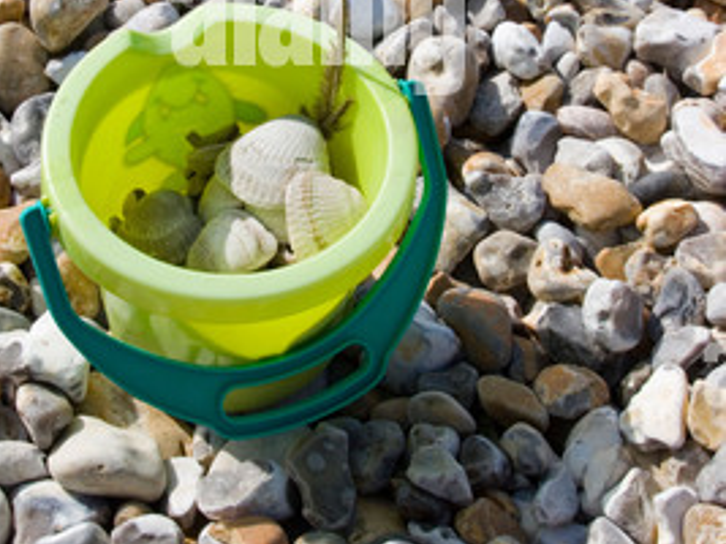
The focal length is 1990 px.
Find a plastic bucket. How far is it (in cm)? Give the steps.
Position in the image: (235, 314)
Edges: (164, 31), (311, 417)
Apparent size = √((311 − 164)² + (417 − 31)²) = 413 px
Physical size ≈ 19.2 cm
Distance = focal length × physical size / apparent size = 1990 × 19.2 / 413 = 92.5 cm
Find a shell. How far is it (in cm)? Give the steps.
Position in the image: (273, 159)
Edges: (224, 183), (322, 134)
Apparent size = √((322 − 224)² + (183 − 134)²) = 110 px
Physical size ≈ 5.3 cm
Distance = focal length × physical size / apparent size = 1990 × 5.3 / 110 = 95.9 cm
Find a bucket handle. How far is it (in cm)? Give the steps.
Position in the image: (311, 354)
Edges: (104, 371), (430, 267)
Apparent size = √((430 − 104)² + (371 − 267)²) = 342 px
Physical size ≈ 15.6 cm
Distance = focal length × physical size / apparent size = 1990 × 15.6 / 342 = 90.8 cm
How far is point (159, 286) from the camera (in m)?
0.849
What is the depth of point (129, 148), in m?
1.001
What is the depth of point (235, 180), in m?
0.972
